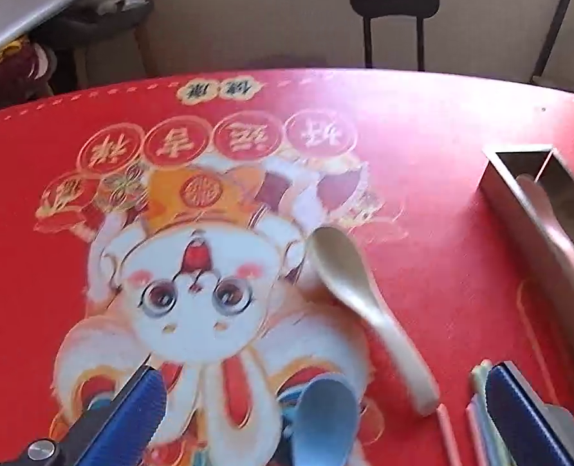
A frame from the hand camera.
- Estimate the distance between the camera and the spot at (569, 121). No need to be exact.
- 45 centimeters.
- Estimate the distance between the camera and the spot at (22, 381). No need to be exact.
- 22 centimeters.
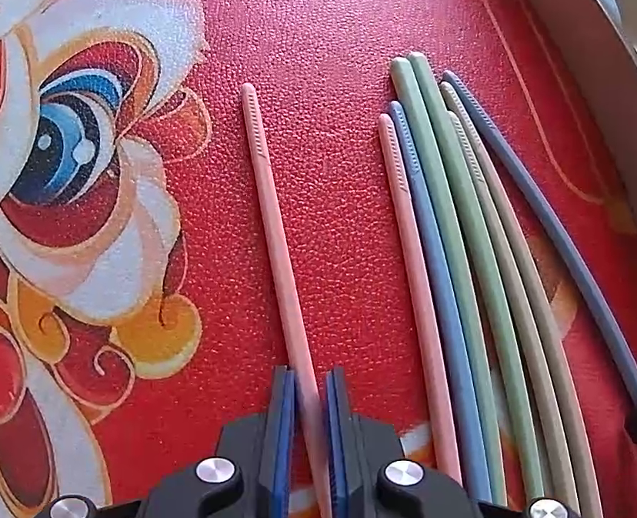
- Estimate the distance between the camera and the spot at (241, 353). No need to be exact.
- 13 centimeters.
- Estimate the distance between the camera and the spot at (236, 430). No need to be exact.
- 9 centimeters.
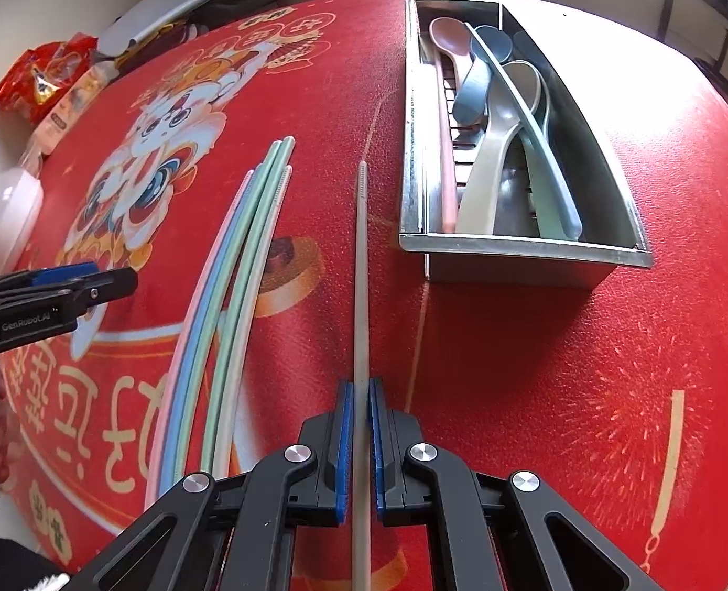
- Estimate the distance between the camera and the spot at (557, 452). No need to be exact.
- 10 centimeters.
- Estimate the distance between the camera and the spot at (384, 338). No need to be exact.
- 13 centimeters.
